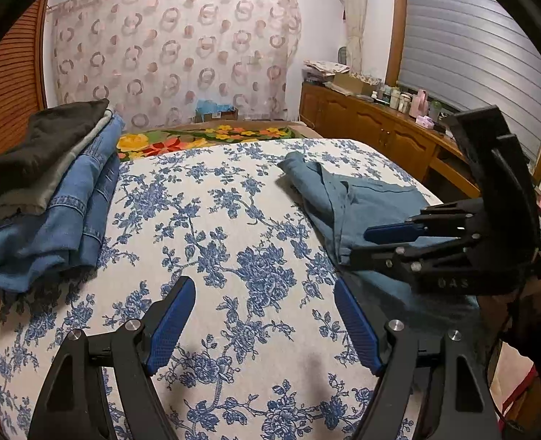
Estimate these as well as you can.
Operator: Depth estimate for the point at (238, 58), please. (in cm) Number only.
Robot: 157.7
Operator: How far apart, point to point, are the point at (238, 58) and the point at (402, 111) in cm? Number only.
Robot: 143.0
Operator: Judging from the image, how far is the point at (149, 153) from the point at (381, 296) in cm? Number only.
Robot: 108.7
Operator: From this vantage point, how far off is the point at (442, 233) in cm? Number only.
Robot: 14.1
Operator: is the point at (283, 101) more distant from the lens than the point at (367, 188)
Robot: Yes.
